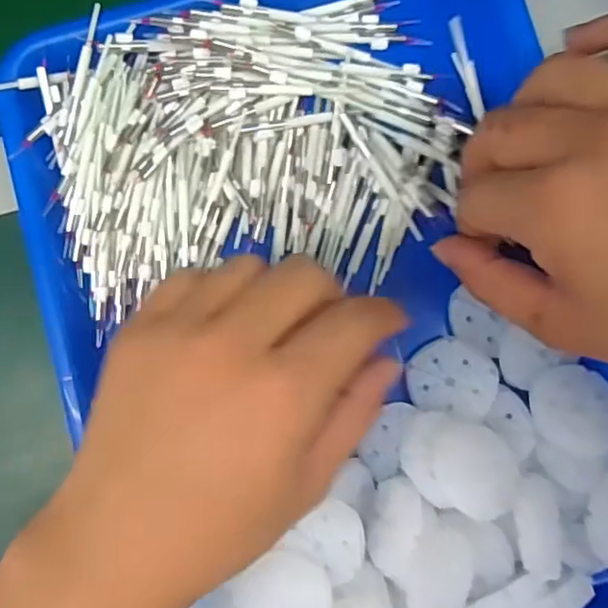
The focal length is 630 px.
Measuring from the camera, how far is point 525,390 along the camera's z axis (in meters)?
0.294

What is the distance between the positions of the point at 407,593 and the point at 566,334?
0.119 metres

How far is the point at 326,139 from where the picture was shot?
0.297 meters

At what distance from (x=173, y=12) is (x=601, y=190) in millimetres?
196

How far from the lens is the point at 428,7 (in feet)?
1.006

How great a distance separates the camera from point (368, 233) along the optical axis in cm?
30.5

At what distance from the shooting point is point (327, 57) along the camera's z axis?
0.300 meters

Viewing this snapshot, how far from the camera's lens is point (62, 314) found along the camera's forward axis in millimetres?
279

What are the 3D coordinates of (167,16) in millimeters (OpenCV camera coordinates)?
(-64, -136, 279)

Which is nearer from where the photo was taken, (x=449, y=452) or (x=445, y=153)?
(x=449, y=452)

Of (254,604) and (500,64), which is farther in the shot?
(500,64)

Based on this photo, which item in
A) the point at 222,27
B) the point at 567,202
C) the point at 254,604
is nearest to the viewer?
the point at 567,202

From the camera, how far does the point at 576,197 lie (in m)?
0.216

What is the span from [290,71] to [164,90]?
0.196 feet

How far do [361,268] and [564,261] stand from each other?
0.100 meters

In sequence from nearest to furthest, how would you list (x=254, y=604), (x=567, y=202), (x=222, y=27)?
(x=567, y=202) < (x=254, y=604) < (x=222, y=27)

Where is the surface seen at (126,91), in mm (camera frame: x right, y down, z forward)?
(-85, -102, 284)

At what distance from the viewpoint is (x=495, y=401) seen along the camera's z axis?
0.295 metres

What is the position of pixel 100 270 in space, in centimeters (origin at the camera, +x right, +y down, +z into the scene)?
(-9.7, -1.7, 28.6)

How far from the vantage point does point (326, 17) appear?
303 mm

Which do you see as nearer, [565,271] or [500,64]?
[565,271]

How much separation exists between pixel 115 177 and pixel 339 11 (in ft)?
0.453

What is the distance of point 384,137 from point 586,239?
0.369 feet
